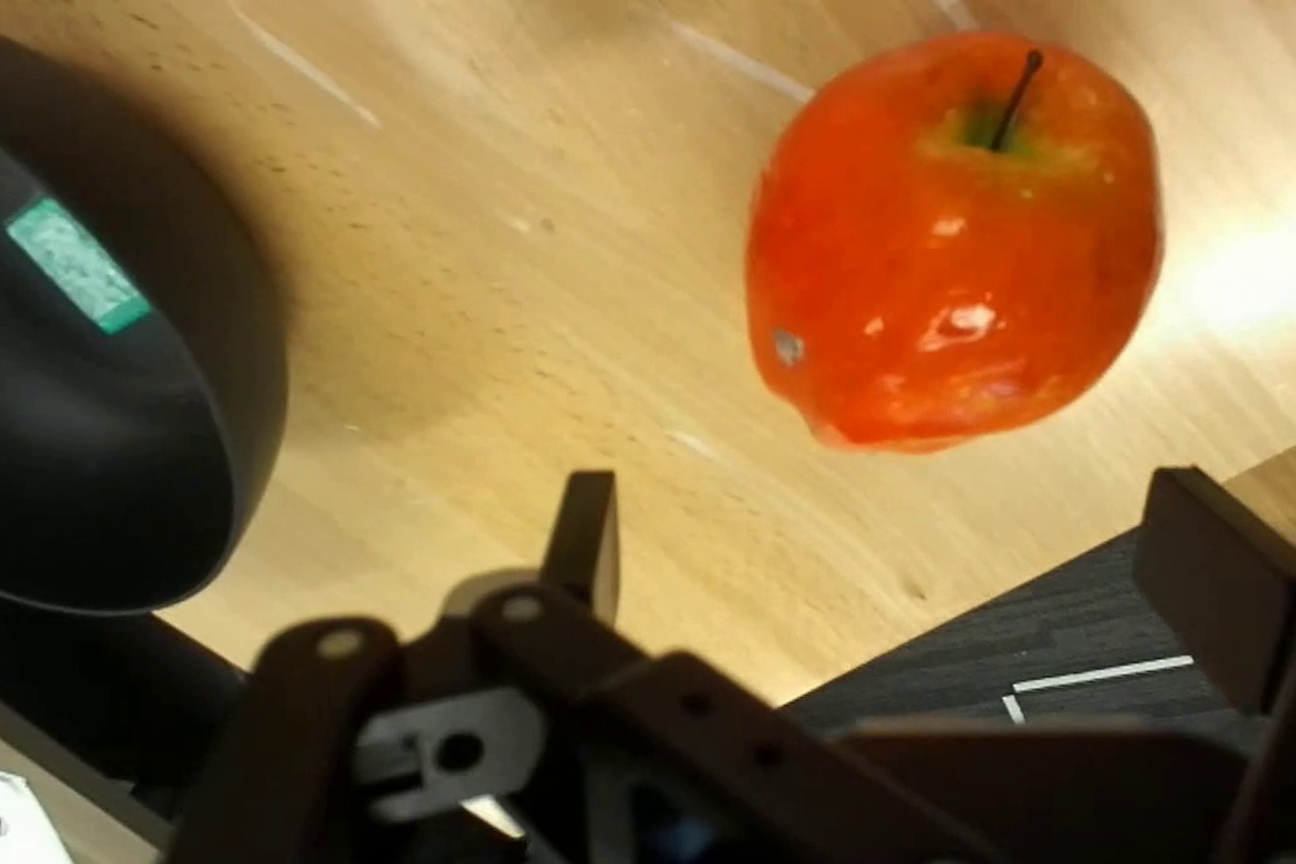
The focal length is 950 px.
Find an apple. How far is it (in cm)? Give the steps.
Pixel: (960, 224)
Opposite edges: (748, 242), (1160, 242)
Span in pixels = 1160 - 748 = 412 px
Real span ~ 7.3 cm
Distance from the camera = focal length * real span / span in pixels = 950 * 7.3 / 412 = 16.8 cm
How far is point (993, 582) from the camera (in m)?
0.295
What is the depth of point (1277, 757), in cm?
8.0
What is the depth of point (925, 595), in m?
0.304
